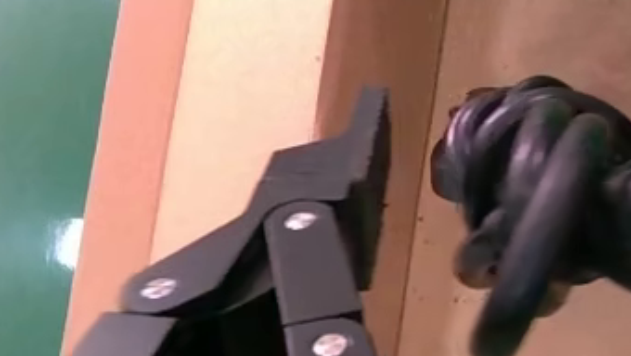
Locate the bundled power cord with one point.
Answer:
(559, 186)

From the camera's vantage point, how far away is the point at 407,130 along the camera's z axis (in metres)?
0.299

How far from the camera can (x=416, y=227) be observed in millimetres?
304

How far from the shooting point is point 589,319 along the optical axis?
253mm

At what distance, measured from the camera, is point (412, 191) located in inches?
11.90

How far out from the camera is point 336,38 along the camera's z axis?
0.924 feet

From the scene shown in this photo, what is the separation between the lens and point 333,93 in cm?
28.5

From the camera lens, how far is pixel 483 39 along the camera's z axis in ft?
0.934

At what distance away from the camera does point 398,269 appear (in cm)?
30.4

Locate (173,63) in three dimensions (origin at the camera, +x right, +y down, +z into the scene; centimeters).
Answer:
(-6.5, -5.4, 39.6)
